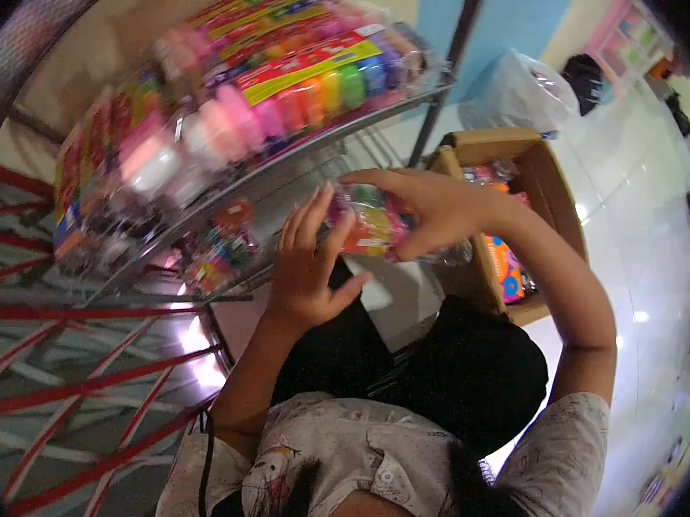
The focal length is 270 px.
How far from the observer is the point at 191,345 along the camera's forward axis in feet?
2.175

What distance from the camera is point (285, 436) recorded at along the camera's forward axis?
22.3cm

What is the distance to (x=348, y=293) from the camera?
280 mm

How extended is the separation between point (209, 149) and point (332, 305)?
0.195 metres

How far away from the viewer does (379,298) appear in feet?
2.112

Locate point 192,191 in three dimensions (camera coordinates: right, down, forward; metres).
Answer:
(-0.137, -0.062, 0.206)

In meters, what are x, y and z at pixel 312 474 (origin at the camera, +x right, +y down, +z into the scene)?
(-0.027, 0.194, 0.179)

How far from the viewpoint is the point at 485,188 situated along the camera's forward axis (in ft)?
0.687

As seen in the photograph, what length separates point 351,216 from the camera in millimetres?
234

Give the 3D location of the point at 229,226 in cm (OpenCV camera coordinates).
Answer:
(-18.9, -5.4, 40.3)

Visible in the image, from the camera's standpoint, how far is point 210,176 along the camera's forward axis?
199 millimetres

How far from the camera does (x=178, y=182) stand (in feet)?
0.603

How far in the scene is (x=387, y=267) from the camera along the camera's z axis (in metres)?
0.808

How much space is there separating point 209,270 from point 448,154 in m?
0.482
